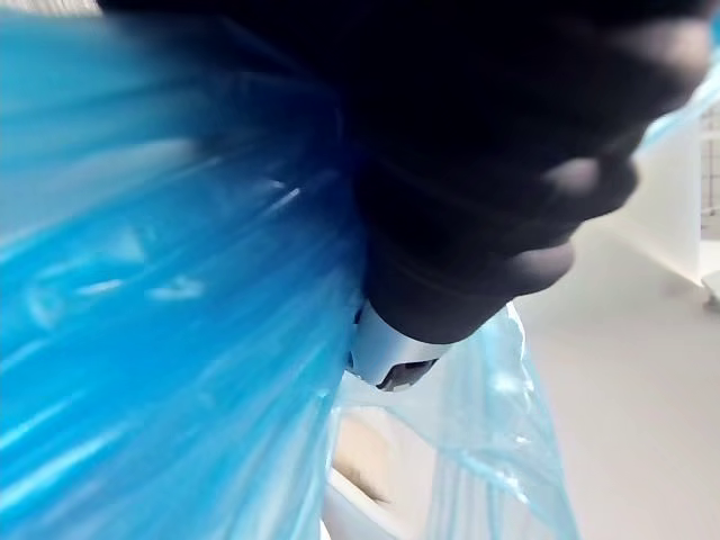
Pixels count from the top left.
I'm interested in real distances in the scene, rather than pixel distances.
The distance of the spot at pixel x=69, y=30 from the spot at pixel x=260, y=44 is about 5.2 centimetres.
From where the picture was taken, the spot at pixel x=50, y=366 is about 10.4 centimetres away.
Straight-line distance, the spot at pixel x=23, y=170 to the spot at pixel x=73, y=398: 8.2 centimetres.
